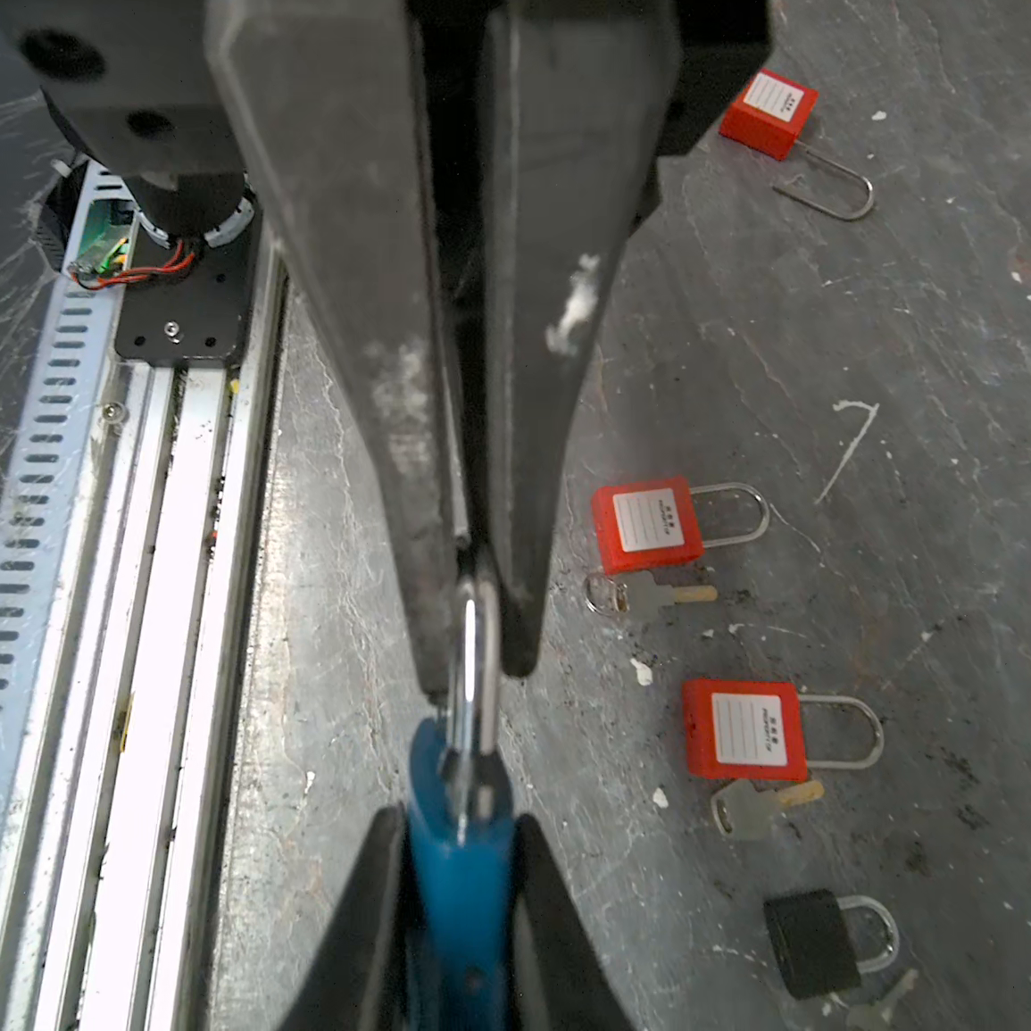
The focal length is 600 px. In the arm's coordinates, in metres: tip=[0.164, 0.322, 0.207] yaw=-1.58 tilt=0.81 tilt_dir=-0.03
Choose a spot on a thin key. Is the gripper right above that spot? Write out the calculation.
Thin key: at (644, 594)
Where the gripper would land: (438, 764)
Offset right in the image ~ 0.102 m
Offset up in the image ~ 0.073 m
Image right, in the arm's axes = (cos(yaw), sin(yaw)) = (cos(-1.58), sin(-1.58)) = (-0.009, -1.000)
Image up, in the arm's axes = (-sin(yaw), cos(yaw)) = (1.000, -0.009)
Move = offset right * image right + offset up * image up = 0.102 * (-0.009, -1.000) + 0.073 * (1.000, -0.009) = (0.072, -0.103) m
Goal = tip + move = (0.164, 0.322) + (0.072, -0.103) = (0.236, 0.219) m
Distance to move = sqrt(0.072**2 + (-0.103)**2) = 0.126 m
Lined up (within 0.02 m)? 0.126 >= 0.02, so no
